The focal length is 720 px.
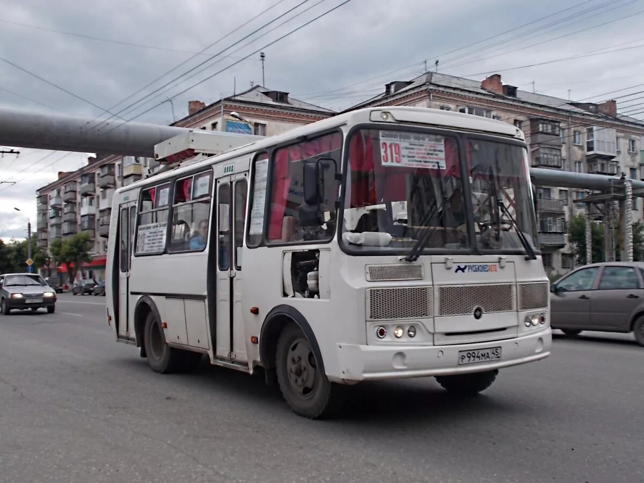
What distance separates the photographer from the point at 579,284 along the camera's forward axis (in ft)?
46.4

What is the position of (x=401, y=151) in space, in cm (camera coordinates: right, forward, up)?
(69, 631, 79)

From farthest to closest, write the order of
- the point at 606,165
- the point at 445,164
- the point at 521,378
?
the point at 606,165 → the point at 521,378 → the point at 445,164

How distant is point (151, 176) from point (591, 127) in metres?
55.9

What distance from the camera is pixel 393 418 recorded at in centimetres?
674

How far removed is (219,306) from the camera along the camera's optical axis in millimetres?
8117

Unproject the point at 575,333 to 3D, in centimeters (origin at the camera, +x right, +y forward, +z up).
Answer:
(526, 1498, -191)

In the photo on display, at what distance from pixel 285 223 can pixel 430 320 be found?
1731mm

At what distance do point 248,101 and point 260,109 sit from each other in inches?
45.5

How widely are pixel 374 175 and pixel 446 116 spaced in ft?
3.44

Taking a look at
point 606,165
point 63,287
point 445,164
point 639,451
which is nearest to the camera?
point 639,451

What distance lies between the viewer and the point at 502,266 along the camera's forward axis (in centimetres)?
666

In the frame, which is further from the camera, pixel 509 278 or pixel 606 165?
pixel 606 165

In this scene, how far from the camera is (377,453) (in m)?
5.54

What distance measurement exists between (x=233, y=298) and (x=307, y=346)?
146cm

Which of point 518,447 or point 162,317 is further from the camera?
point 162,317

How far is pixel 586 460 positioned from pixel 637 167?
65049 millimetres

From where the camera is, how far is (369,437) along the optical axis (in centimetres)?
604

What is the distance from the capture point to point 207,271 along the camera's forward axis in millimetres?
8273

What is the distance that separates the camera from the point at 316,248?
6387 millimetres

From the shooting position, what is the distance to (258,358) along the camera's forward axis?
7.27 m

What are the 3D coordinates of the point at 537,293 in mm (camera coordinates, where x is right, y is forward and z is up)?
(2089, 6984, -502)

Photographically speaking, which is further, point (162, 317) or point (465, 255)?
point (162, 317)
